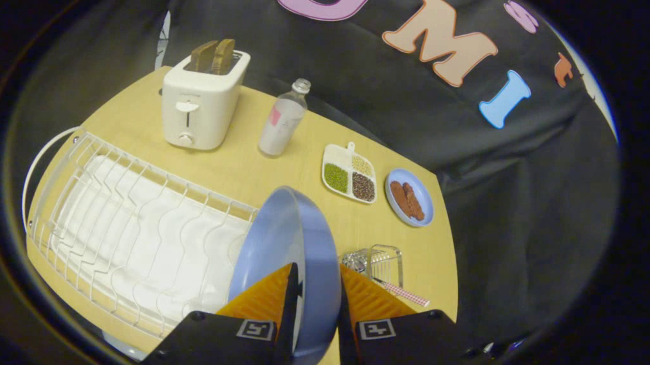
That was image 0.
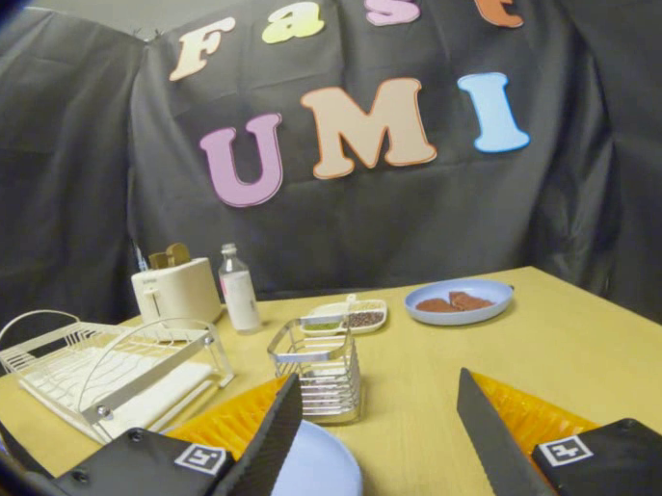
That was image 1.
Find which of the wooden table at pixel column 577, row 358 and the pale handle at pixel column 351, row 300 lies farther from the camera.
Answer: pale handle
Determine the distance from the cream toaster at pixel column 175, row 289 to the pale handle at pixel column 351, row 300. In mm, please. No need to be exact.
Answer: 367
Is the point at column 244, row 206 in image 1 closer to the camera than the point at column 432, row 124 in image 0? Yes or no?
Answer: No
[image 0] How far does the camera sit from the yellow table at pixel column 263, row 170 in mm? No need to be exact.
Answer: 422
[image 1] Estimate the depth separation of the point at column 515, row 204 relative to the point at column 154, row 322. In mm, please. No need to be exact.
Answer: 216
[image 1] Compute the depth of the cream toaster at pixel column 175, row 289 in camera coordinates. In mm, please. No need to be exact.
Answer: 584
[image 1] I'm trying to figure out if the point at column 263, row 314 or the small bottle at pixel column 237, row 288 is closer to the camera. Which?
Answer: small bottle at pixel column 237, row 288
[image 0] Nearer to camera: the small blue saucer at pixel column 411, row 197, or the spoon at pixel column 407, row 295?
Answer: spoon
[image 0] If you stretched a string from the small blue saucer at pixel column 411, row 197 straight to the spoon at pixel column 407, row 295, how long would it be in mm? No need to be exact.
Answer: 376
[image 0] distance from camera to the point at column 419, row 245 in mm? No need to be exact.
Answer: 520
